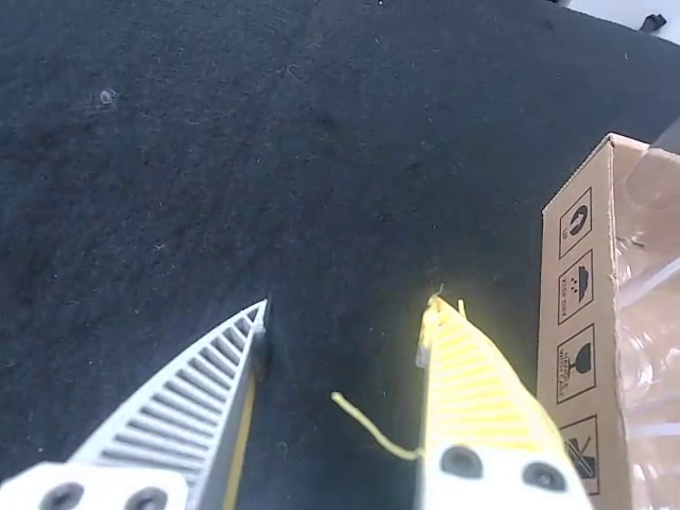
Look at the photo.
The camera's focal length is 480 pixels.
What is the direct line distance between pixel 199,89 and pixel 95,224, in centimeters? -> 9.0 centimeters
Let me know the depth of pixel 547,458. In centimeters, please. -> 8.0 centimeters
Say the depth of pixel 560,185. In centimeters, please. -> 22.1 centimeters
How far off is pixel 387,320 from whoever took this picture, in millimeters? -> 173 millimeters
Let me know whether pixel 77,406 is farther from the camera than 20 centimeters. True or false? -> False
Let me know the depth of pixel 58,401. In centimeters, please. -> 14.7 centimeters
